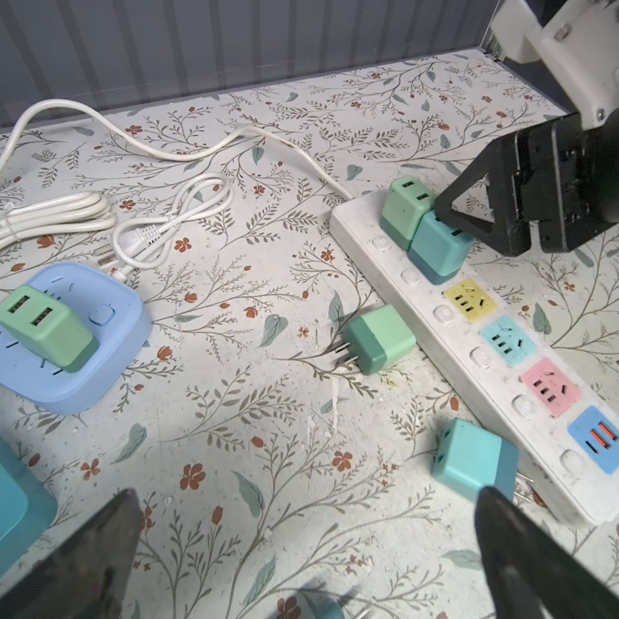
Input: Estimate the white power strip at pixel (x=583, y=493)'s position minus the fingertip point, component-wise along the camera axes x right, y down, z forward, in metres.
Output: (0.180, 0.061, 0.131)
